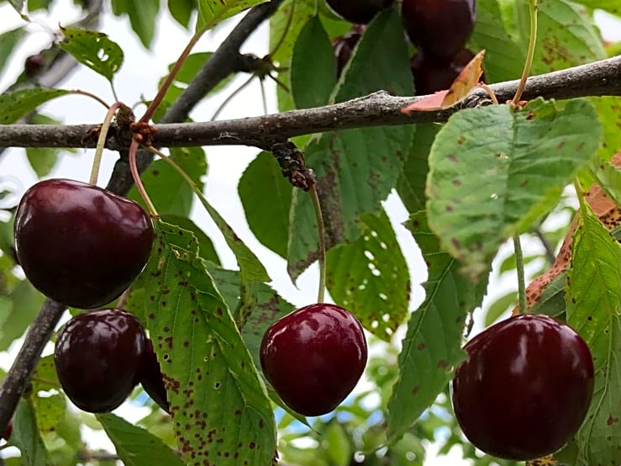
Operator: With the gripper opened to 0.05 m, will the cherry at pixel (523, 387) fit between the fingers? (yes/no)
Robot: yes
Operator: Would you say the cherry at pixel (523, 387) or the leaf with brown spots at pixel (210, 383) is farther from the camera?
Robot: My answer is the leaf with brown spots.
